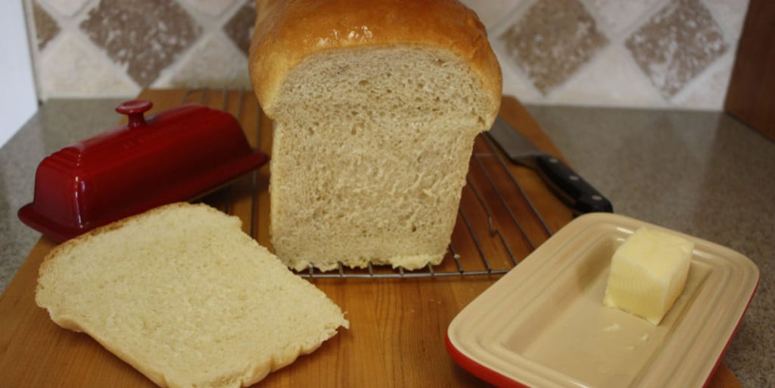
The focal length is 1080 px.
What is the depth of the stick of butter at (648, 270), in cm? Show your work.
Endpoints: (666, 231), (632, 315)
Actual size ≈ 5.0 cm
Apparent size = sqrt((666 - 632)^2 + (315 - 231)^2) = 91 px
Depth = focal length * actual size / apparent size = 1080 * 5.0 / 91 = 59.3 cm
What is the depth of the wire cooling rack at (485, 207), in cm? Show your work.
Endpoints: (181, 101), (553, 231)
Actual size ≈ 26.1 cm
Apparent size = sqrt((553 - 181)^2 + (231 - 101)^2) = 394 px
Depth = focal length * actual size / apparent size = 1080 * 26.1 / 394 = 71.5 cm
